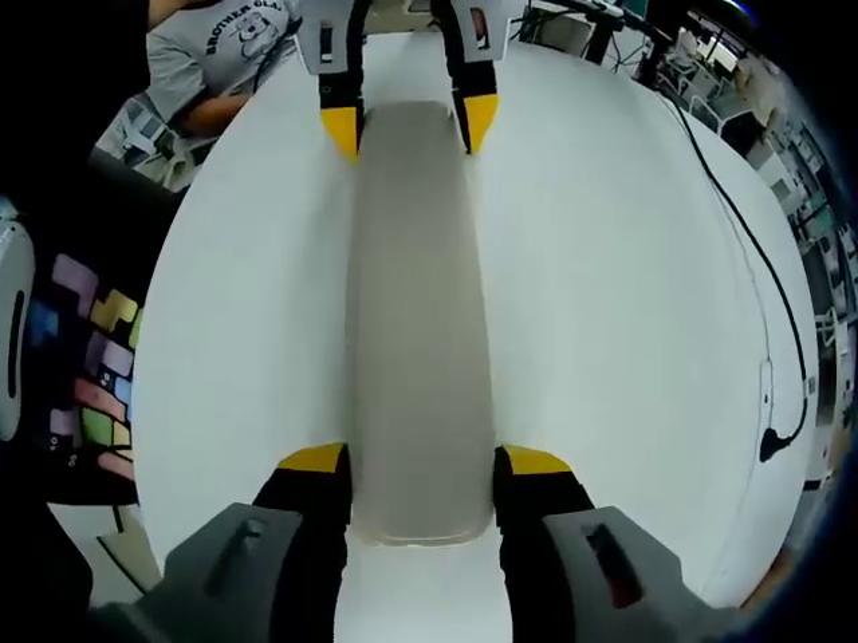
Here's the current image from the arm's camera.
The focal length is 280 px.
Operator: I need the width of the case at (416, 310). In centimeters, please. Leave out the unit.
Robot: 5.1
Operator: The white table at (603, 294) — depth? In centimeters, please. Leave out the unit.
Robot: 13.8
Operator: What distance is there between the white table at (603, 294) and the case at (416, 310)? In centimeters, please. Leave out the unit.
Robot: 11.1
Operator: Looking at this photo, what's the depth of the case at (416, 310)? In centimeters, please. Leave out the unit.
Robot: 10.1
